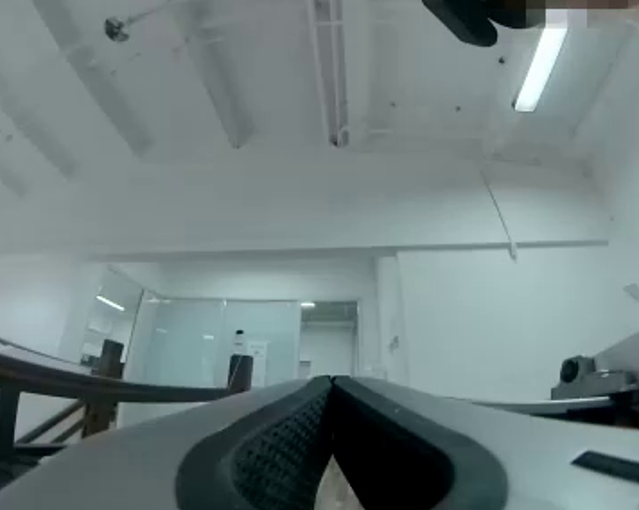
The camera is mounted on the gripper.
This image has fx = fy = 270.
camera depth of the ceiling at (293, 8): 2.07 m
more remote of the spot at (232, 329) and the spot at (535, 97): the spot at (232, 329)
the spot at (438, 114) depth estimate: 2.91 m
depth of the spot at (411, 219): 2.79 m
